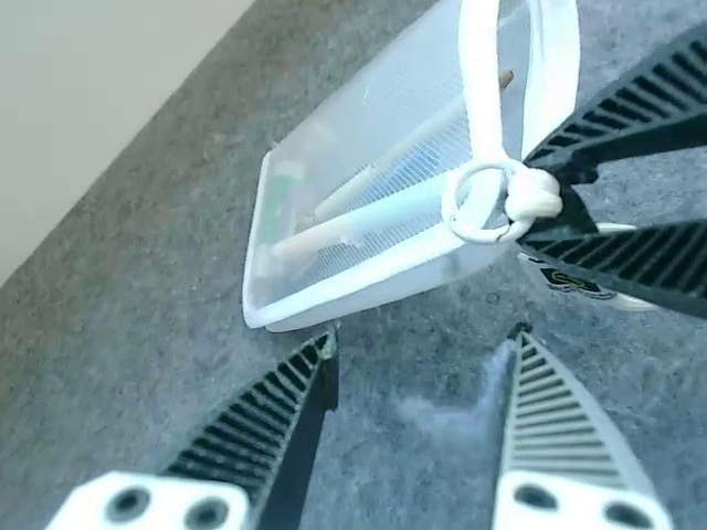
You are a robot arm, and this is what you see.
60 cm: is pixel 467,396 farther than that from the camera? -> nope
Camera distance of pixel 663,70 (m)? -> 0.110 m
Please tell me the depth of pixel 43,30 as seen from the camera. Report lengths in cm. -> 35.8 cm
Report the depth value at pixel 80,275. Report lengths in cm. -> 41.3 cm
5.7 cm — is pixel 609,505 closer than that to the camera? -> nope
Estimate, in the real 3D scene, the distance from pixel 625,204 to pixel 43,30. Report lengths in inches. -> 15.8 in
